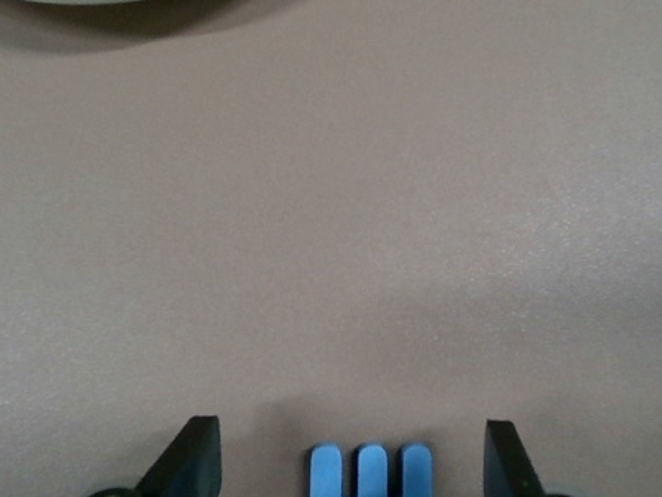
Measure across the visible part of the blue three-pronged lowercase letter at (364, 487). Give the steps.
Physical size ≈ 3.7 cm
Edge pixels: (309, 488), (432, 486)
Size in the image = √((432 - 309)² + (488 - 486)²) = 123 px
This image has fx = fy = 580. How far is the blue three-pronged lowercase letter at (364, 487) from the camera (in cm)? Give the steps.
Distance = focal length · physical size / size in the image = 580 · 3.7 / 123 = 17.4 cm
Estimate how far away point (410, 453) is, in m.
0.177
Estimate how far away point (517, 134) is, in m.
0.206
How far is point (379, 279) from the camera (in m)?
0.191
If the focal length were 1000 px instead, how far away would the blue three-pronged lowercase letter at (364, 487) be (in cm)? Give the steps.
Distance = focal length · physical size / size in the image = 1000 · 3.7 / 123 = 30.1 cm
